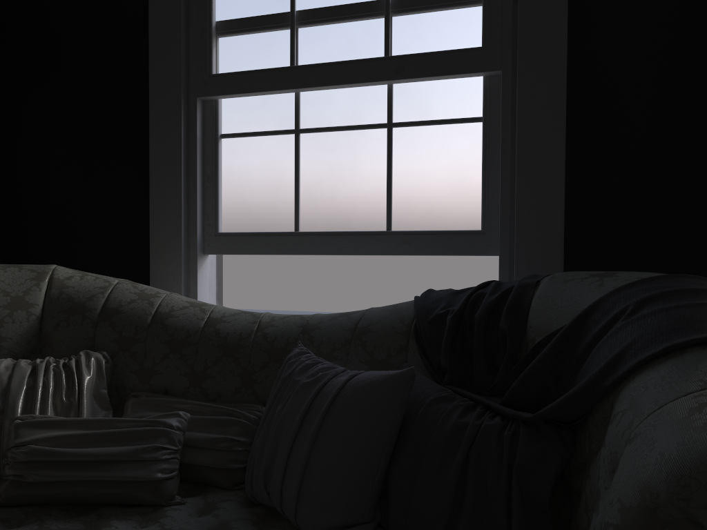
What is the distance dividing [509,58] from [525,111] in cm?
23

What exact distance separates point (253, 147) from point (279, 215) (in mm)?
342

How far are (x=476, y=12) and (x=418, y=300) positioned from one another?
122cm

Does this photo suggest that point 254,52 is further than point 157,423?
Yes

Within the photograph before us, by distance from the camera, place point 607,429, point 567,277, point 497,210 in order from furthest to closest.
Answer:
point 497,210
point 567,277
point 607,429

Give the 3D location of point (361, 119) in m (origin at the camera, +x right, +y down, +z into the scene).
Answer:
(0.03, -0.68, 2.64)

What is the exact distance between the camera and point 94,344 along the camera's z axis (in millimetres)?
2281

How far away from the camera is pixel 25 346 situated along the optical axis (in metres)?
2.24

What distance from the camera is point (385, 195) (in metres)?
2.62

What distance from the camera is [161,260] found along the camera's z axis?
9.37ft

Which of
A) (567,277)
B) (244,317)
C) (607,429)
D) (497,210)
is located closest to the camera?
(607,429)

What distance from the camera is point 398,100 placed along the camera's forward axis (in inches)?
102

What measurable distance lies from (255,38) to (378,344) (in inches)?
62.2

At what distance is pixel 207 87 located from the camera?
279cm

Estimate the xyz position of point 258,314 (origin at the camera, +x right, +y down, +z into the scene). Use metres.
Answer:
(-0.36, 0.14, 2.29)

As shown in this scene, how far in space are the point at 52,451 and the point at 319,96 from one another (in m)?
1.76

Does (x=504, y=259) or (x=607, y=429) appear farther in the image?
(x=504, y=259)

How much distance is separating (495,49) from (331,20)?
719mm

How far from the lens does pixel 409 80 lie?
2.51 meters

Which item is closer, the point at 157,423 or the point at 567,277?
the point at 567,277

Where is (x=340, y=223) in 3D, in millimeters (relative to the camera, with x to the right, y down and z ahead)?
(-56, -234, 2688)

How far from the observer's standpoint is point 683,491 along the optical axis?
2.67 feet

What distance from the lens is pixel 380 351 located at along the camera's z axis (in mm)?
1953
